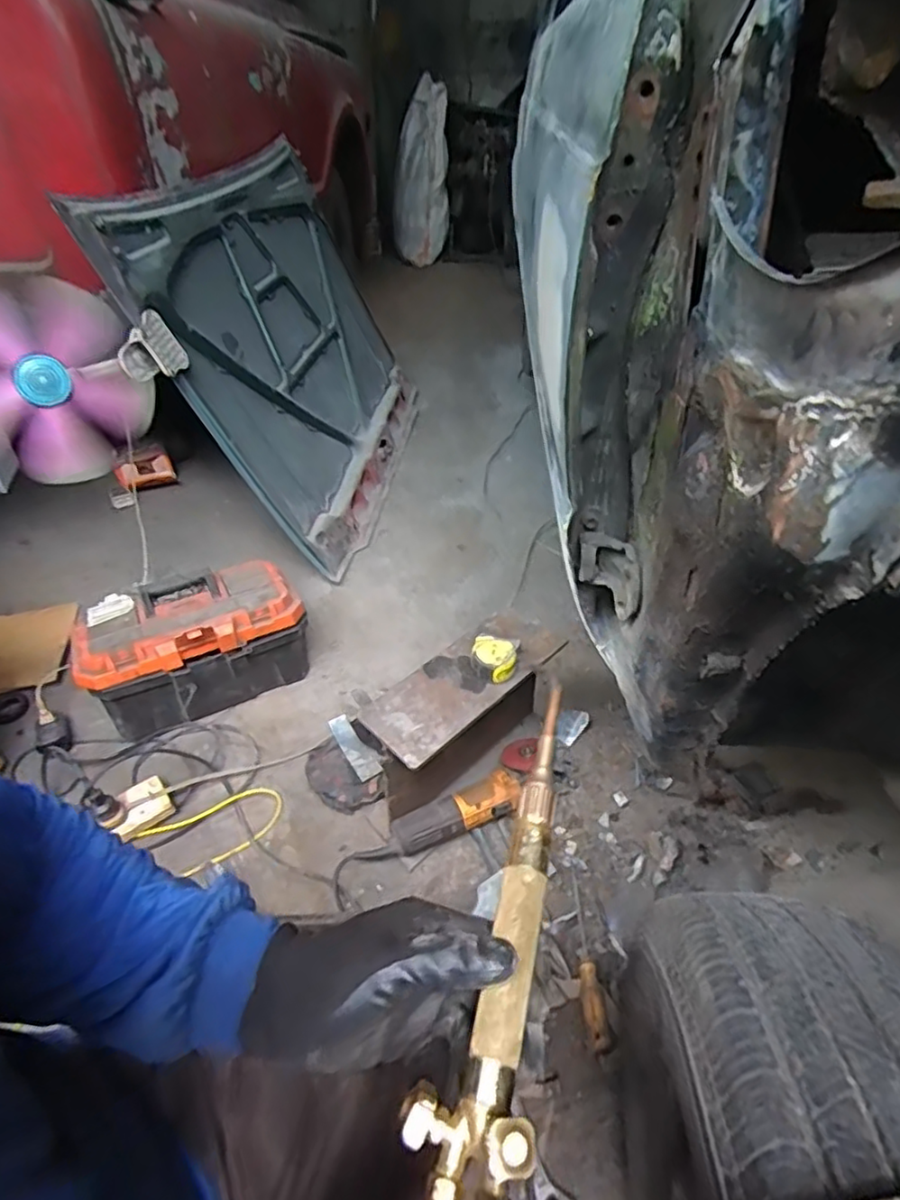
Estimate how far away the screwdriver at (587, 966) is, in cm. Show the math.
Opposite edges: (571, 870), (602, 1054)
True span parallel to the image plane ≈ 24.8 cm
Span in pixels = √((602 - 571)² + (1054 - 870)²) = 187 px
Focal length ≈ 630 px
Depth = focal length · true span / span in pixels = 630 · 24.8 / 187 = 83.6 cm
